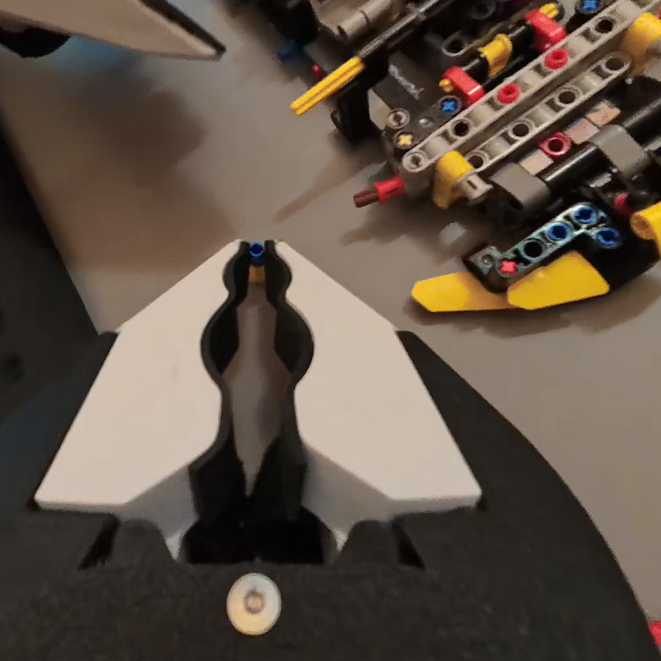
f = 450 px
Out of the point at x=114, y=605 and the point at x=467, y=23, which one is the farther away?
I'd go with the point at x=467, y=23.
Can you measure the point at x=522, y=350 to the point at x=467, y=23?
About 10.1 cm apart.
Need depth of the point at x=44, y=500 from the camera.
Around 6.1 cm.
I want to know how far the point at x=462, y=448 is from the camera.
Looks like 7.7 cm.
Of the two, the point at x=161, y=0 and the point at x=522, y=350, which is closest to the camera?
the point at x=161, y=0
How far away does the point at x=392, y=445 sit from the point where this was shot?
The depth is 7.6 cm.
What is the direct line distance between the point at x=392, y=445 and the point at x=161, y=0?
Best guess: 11.0 cm.
